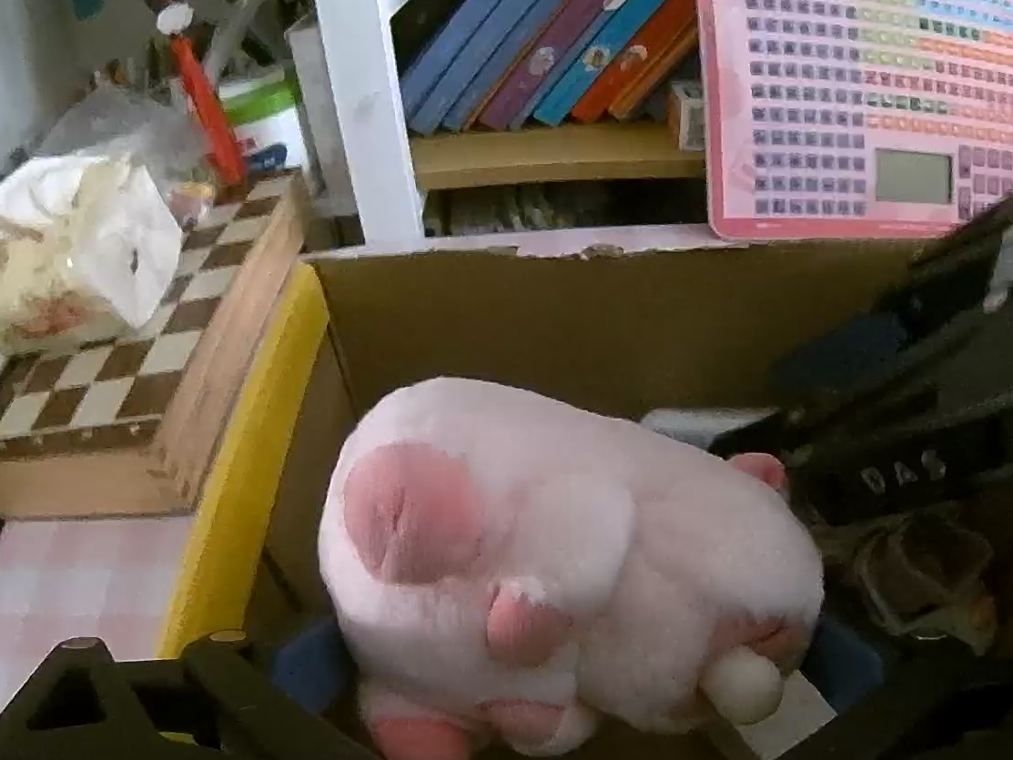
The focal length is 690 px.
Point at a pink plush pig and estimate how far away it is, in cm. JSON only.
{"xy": [569, 541], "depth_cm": 10.4}
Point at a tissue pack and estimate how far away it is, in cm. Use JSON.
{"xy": [59, 248], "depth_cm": 25.9}
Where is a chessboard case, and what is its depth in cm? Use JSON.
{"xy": [123, 384], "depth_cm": 27.6}
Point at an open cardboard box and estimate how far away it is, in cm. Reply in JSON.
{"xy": [578, 311], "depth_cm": 22.7}
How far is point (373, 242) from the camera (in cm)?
43.9
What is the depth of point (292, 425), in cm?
18.5
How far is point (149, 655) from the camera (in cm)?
23.1
